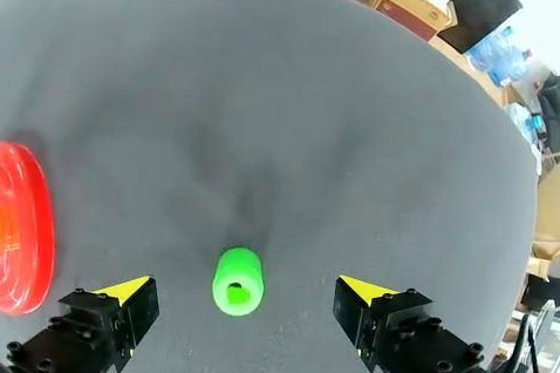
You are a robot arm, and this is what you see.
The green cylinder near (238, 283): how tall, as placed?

It's 53 mm tall.

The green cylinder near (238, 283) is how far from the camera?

112 mm.

